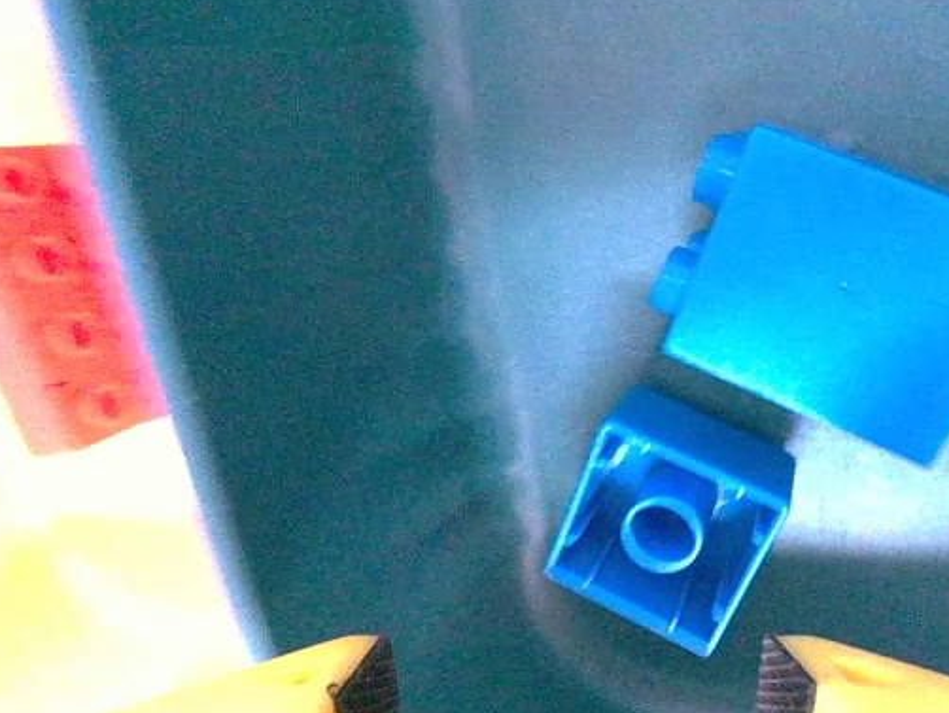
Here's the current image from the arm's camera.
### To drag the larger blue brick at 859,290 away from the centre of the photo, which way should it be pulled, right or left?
right

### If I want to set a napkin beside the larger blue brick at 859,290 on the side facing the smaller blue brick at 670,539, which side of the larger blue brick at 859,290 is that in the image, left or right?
left

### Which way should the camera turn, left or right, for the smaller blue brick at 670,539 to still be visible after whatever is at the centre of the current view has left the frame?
right

